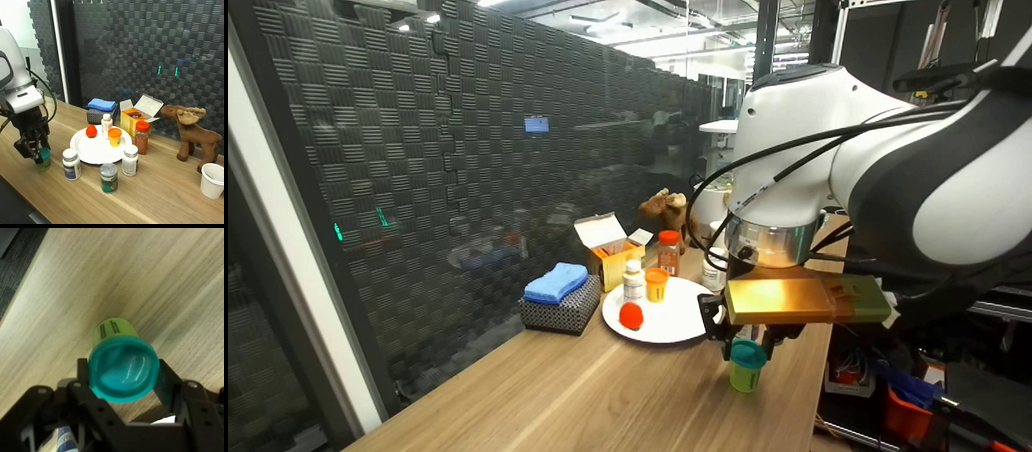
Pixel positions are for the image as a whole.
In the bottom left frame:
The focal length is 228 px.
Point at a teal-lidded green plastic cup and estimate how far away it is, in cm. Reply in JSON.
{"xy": [123, 362], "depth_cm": 15.3}
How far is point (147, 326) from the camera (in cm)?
19.8
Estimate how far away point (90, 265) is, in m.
0.17
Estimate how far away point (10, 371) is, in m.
0.22
